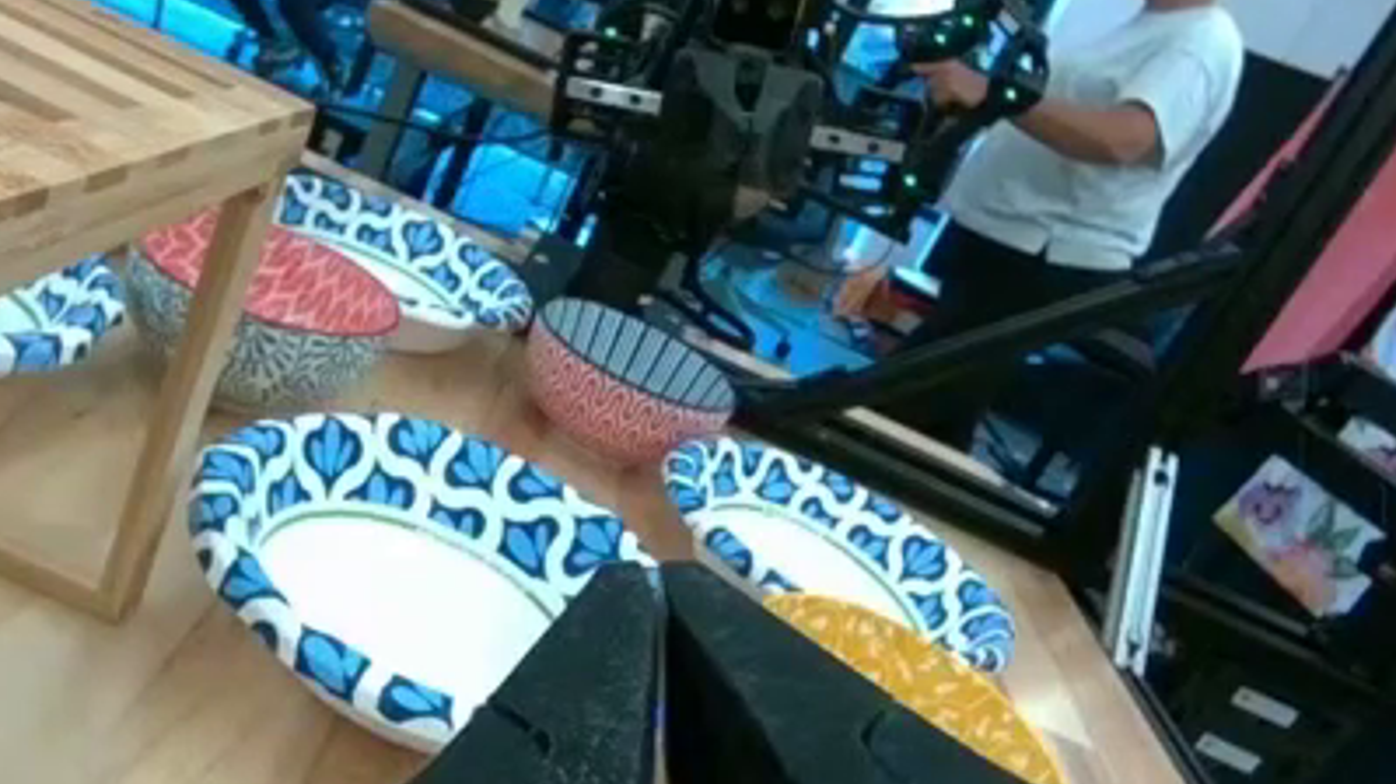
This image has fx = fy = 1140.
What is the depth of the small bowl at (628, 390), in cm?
61.5
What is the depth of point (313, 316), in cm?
53.6
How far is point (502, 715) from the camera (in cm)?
7.2
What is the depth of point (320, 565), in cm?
42.1
